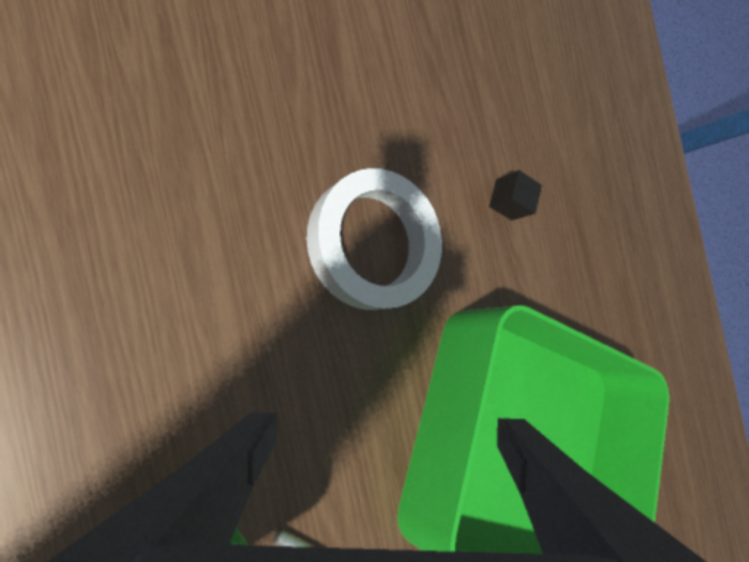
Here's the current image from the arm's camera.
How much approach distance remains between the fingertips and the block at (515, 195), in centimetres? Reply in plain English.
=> Along the gripper's pointing direction, the block at (515, 195) lies ahead of the fingertips by 31.1 cm.
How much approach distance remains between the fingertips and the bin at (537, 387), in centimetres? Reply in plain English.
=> Along the gripper's pointing direction, the bin at (537, 387) lies ahead of the fingertips by 31.7 cm.
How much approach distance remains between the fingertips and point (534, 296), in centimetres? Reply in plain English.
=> Along the gripper's pointing direction, point (534, 296) lies ahead of the fingertips by 34.2 cm.
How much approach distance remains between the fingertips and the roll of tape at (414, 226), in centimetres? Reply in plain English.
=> Along the gripper's pointing direction, the roll of tape at (414, 226) lies ahead of the fingertips by 26.9 cm.
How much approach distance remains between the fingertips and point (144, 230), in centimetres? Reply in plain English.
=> Along the gripper's pointing direction, point (144, 230) lies ahead of the fingertips by 17.7 cm.
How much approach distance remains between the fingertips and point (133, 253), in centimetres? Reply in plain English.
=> Along the gripper's pointing direction, point (133, 253) lies ahead of the fingertips by 17.1 cm.
